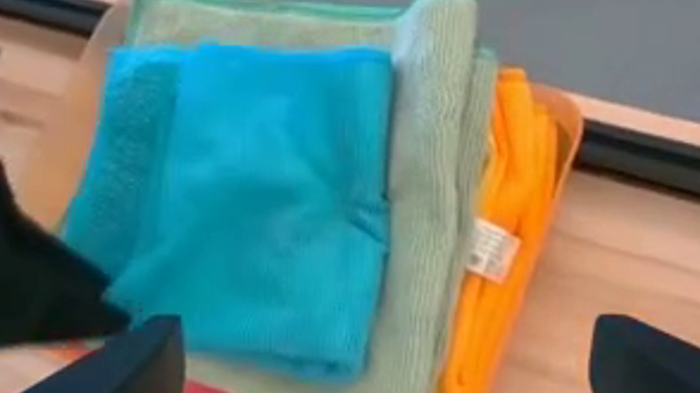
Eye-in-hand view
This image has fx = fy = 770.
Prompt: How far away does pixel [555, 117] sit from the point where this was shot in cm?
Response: 34.4cm.

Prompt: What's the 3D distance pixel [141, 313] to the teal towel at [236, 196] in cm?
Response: 6.7cm.

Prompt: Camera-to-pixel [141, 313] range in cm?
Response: 33.9cm.

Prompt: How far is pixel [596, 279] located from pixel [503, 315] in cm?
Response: 6.9cm.

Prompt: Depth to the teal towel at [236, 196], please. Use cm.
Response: 34.9cm.

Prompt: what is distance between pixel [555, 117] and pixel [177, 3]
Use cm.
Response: 19.3cm.

